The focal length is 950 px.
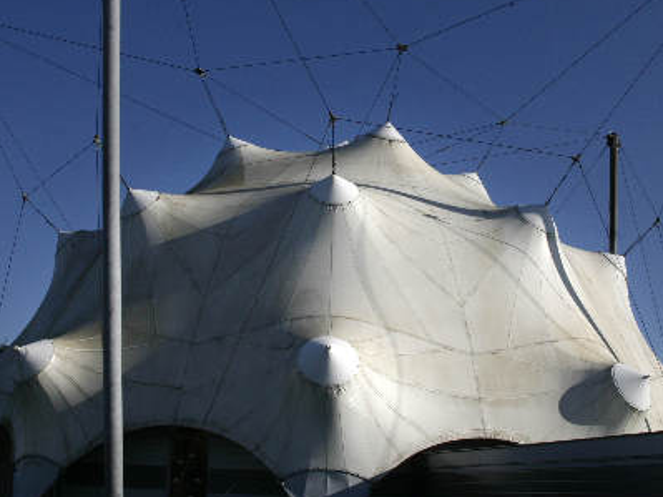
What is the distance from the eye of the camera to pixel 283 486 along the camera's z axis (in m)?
14.1

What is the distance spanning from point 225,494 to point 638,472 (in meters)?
7.97

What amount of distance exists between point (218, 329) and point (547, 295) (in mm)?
6352

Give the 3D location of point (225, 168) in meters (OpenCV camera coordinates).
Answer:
(-2.60, -1.95, 23.40)

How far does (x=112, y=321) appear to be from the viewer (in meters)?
13.4

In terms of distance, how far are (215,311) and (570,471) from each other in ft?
26.6

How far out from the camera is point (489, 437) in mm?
15414

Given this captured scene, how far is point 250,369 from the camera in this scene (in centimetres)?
1591

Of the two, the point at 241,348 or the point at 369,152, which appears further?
the point at 369,152

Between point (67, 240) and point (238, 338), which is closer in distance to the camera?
point (238, 338)

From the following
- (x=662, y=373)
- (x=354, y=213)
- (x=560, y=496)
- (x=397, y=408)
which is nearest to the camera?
(x=560, y=496)

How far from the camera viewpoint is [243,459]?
15794 millimetres

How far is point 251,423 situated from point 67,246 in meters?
10.0

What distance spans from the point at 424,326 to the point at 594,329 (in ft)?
12.7

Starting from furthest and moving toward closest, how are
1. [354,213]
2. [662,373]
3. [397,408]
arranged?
[662,373] → [354,213] → [397,408]

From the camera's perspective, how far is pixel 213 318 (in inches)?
676

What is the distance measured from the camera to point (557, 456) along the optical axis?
11.3 m

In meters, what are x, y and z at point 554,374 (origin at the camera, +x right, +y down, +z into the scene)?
(3.94, 2.23, 16.75)

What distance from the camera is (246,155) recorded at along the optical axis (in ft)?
77.0

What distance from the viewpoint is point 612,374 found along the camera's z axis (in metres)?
16.3

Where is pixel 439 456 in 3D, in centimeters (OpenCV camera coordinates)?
(168, 322, 1474)

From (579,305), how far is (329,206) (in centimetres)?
543

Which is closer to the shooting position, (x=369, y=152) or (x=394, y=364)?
(x=394, y=364)
